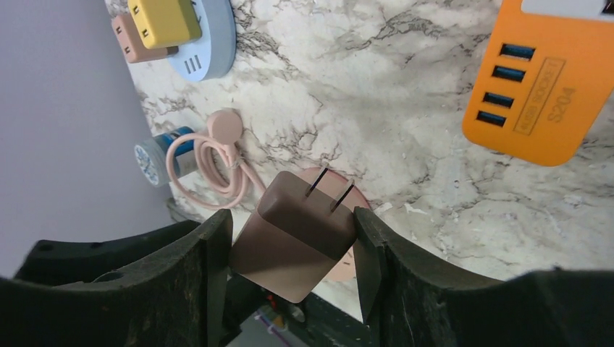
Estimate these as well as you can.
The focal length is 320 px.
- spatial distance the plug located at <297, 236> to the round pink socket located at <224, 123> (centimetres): 23.8
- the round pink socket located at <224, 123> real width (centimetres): 3.7
